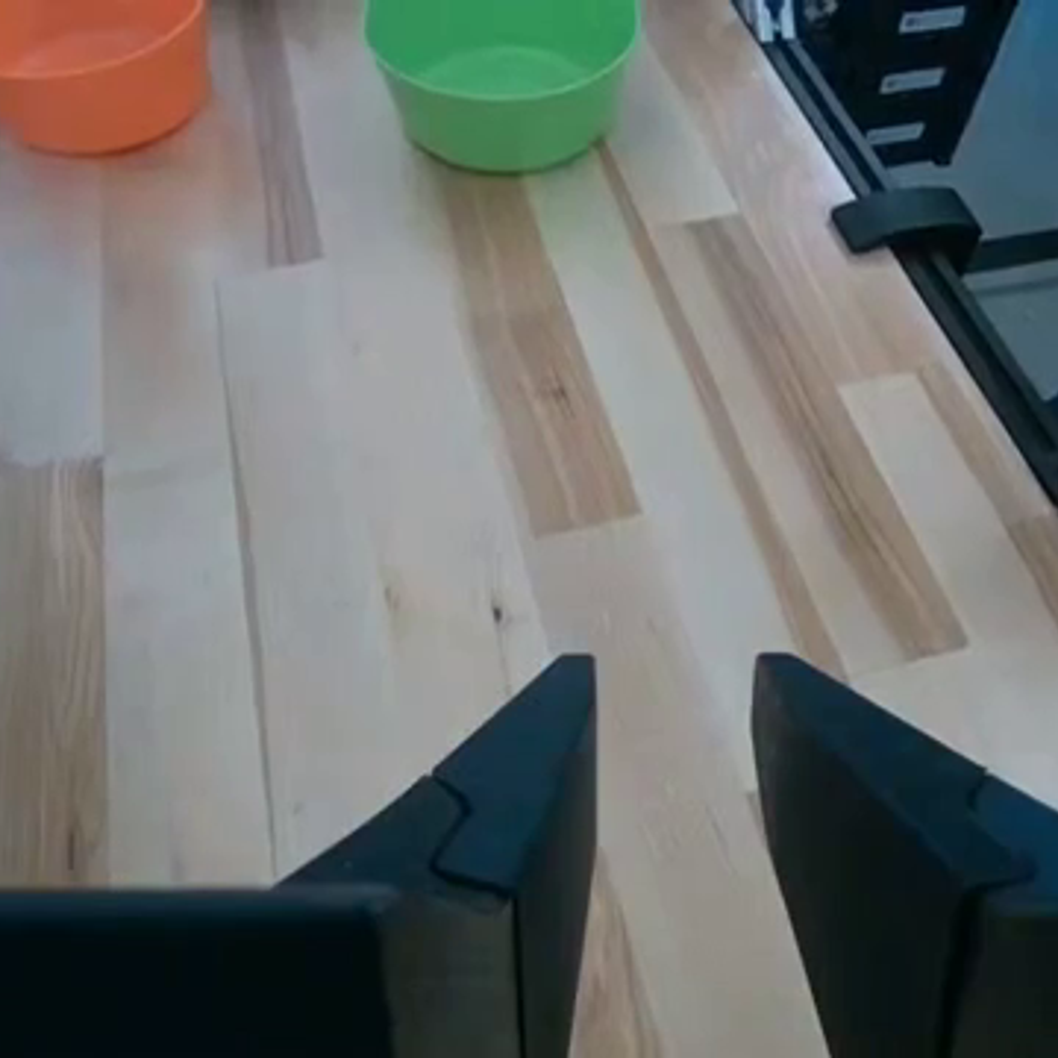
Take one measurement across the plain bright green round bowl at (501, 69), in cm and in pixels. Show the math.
Physical span ≈ 9.5 cm
Edges: (389, 86), (618, 86)
Apparent span = 618 − 389 = 229 px
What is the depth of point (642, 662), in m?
0.299
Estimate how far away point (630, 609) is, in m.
0.309
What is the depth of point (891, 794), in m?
0.071
